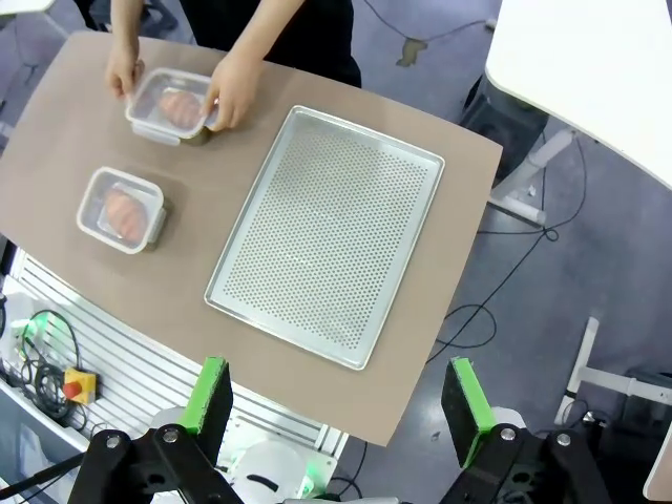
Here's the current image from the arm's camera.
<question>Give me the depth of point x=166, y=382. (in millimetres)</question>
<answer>776 millimetres</answer>
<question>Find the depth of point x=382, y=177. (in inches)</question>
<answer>26.3 inches</answer>
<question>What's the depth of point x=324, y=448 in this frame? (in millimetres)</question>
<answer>743 millimetres</answer>
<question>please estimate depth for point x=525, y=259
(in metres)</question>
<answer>1.521 metres</answer>
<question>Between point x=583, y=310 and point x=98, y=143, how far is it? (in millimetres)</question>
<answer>1890 millimetres</answer>
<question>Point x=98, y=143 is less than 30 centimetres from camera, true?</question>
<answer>nope</answer>
